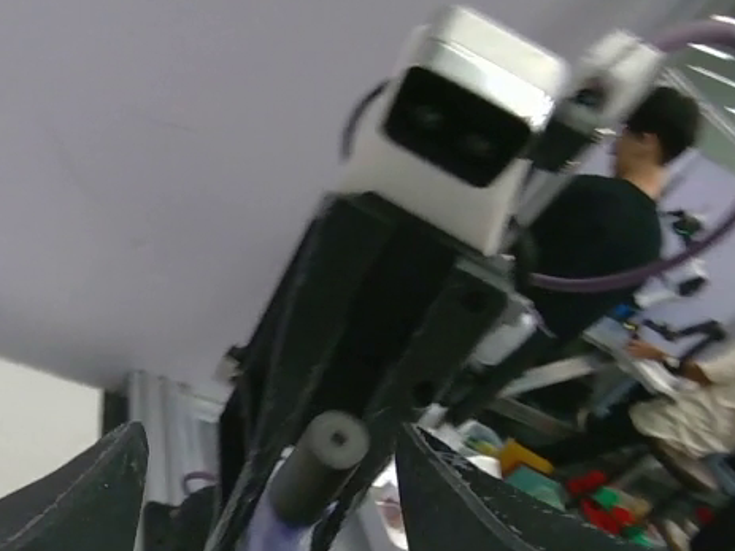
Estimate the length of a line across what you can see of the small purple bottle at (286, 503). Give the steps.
Physical span ≈ 1.7 cm
Opposite edges: (264, 493), (320, 520)
Span in pixels = √((320 - 264)² + (520 - 493)²) = 62 px
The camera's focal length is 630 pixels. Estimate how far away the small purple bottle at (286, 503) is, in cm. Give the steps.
Depth = focal length × physical span / span in pixels = 630 × 1.7 / 62 = 17.3 cm
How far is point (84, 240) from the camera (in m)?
0.675
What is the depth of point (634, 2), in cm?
60.5
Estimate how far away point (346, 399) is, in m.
0.233
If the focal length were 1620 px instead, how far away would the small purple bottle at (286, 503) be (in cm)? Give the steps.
Depth = focal length × physical span / span in pixels = 1620 × 1.7 / 62 = 44.4 cm
